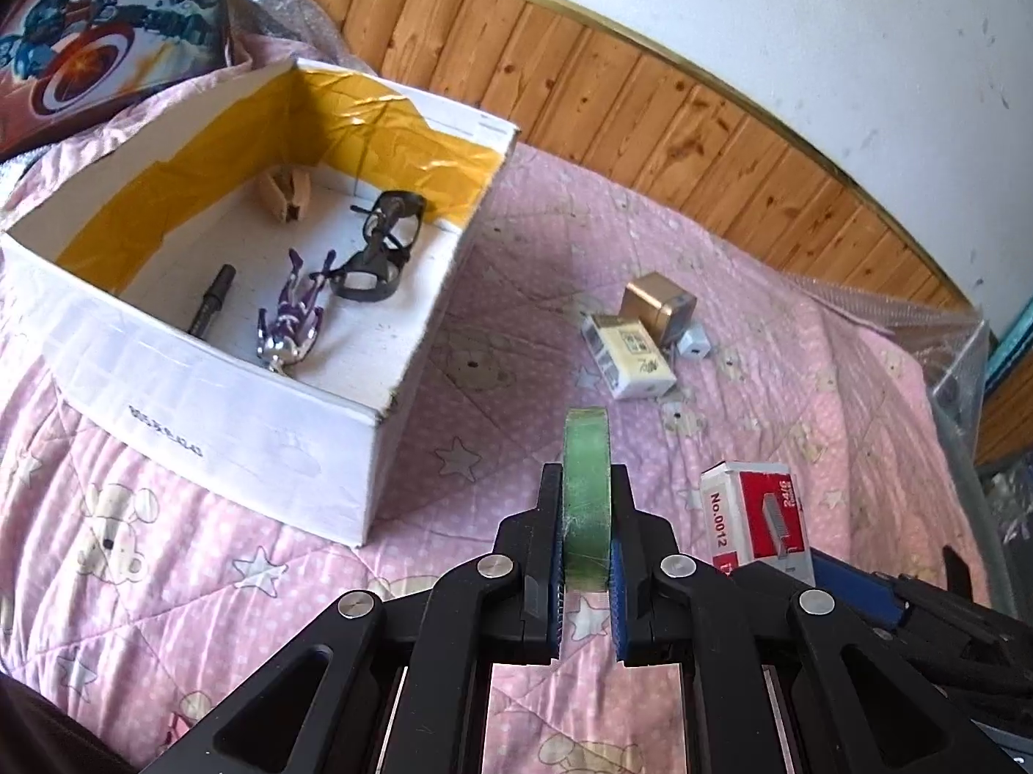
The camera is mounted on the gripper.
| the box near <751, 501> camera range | 13.4 cm |
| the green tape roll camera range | 10.4 cm |
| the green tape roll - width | 1.0 cm |
